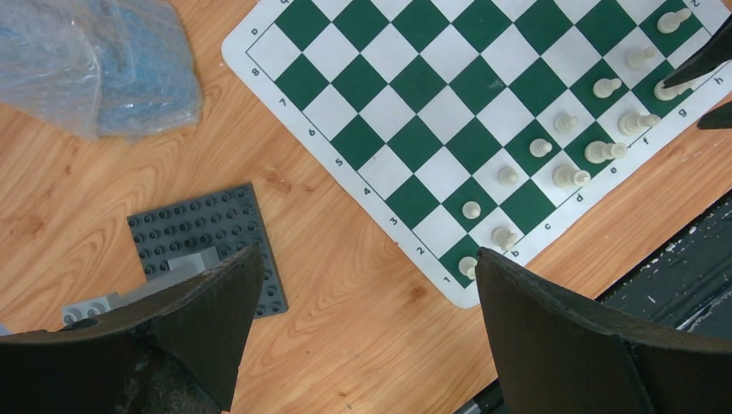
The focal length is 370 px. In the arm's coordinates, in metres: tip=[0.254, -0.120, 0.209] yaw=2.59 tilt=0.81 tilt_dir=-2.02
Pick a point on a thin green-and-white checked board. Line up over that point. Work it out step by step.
Thin green-and-white checked board: pixel (415, 86)
Spot straight below the gripper: (391, 210)
Offset right in the image ≈ 0.020 m
Offset up in the image ≈ 0.111 m
Image right, in the arm's axes = (cos(yaw), sin(yaw)) = (cos(2.59), sin(2.59)) = (-0.852, 0.524)
Image up, in the arm's axes = (-sin(yaw), cos(yaw)) = (-0.524, -0.852)
Move = offset right × image right + offset up × image up = 0.020 × (-0.852, 0.524) + 0.111 × (-0.524, -0.852) = (-0.075, -0.084) m
Target = tip + move = (0.254, -0.120) + (-0.075, -0.084) = (0.179, -0.204) m
Length of the move = √((-0.075)² + (-0.084)²) = 0.113 m
Lined up to begin with (within 0.02 m)? 0.113 ≥ 0.02, so no
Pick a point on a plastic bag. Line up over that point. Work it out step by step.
Plastic bag: pixel (97, 75)
Spot straight below the gripper: (391, 210)
Offset right in the image ≈ -0.197 m
Offset up in the image ≈ 0.096 m
Image right, in the arm's axes = (cos(yaw), sin(yaw)) = (cos(2.59), sin(2.59)) = (-0.852, 0.524)
Image up, in the arm's axes = (-sin(yaw), cos(yaw)) = (-0.524, -0.852)
Move = offset right × image right + offset up × image up = -0.197 × (-0.852, 0.524) + 0.096 × (-0.524, -0.852) = (0.118, -0.185) m
Target = tip + move = (0.254, -0.120) + (0.118, -0.185) = (0.372, -0.305) m
Length of the move = √(0.118² + (-0.185)²) = 0.219 m
Lined up to begin with (within 0.02 m)? 0.219 ≥ 0.02, so no
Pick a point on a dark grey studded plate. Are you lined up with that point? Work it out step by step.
Dark grey studded plate: pixel (199, 223)
Spot straight below the gripper: (391, 210)
Offset right in the image ≈ -0.180 m
Offset up in the image ≈ -0.017 m
Image right, in the arm's axes = (cos(yaw), sin(yaw)) = (cos(2.59), sin(2.59)) = (-0.852, 0.524)
Image up, in the arm's axes = (-sin(yaw), cos(yaw)) = (-0.524, -0.852)
Move = offset right × image right + offset up × image up = -0.180 × (-0.852, 0.524) + (-0.017) × (-0.524, -0.852) = (0.162, -0.080) m
Target = tip + move = (0.254, -0.120) + (0.162, -0.080) = (0.416, -0.200) m
Length of the move = √(0.162² + (-0.080)²) = 0.181 m
Lined up (within 0.02 m)? 0.181 ≥ 0.02, so no
